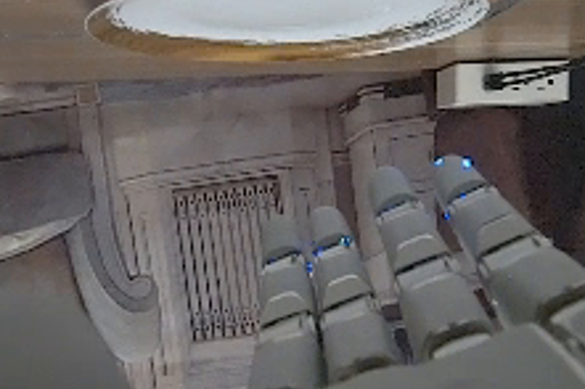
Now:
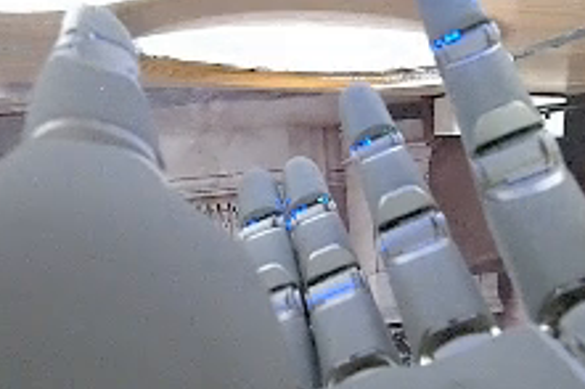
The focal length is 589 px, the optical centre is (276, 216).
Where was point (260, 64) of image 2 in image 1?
[249, 38]
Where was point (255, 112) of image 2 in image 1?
[257, 98]
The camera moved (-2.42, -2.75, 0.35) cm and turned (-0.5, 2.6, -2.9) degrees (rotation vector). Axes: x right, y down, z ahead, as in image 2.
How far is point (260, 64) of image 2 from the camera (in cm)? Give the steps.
In image 1: (249, 38)
Lens distortion: small, but non-square pixels can throw off triangulation
Depth by eye ≈ 47.3 cm
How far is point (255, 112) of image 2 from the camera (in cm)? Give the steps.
In image 1: (257, 98)
Lens distortion: small, but non-square pixels can throw off triangulation
Depth by eye ≈ 74.9 cm
